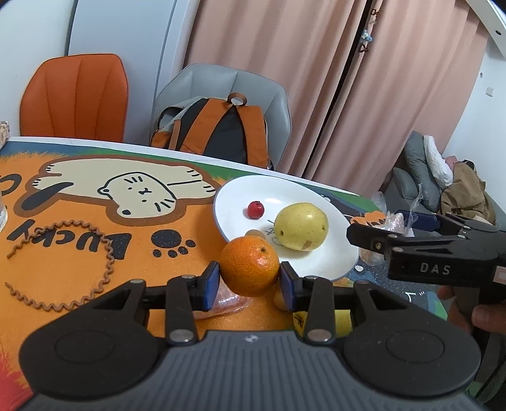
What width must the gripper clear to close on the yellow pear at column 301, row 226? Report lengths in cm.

7 centimeters

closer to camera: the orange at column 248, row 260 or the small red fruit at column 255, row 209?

the orange

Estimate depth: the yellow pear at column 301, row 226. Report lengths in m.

0.27 meters

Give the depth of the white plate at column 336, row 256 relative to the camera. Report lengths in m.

0.30 meters

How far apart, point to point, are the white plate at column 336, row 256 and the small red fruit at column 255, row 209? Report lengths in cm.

13 centimeters

